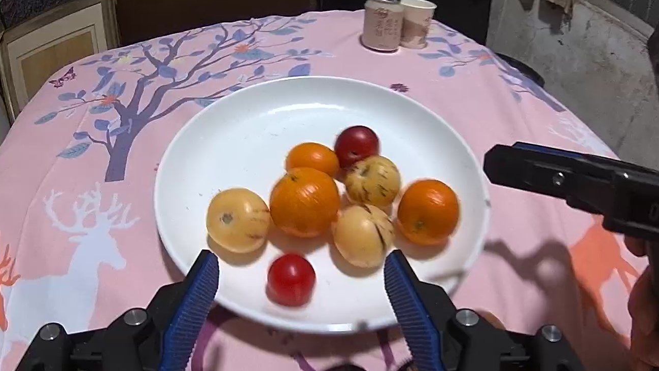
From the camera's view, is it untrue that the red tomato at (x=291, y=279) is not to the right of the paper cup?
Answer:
No
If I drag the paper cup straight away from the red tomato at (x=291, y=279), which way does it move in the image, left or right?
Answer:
Right
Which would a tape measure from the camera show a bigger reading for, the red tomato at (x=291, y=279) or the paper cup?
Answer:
The paper cup
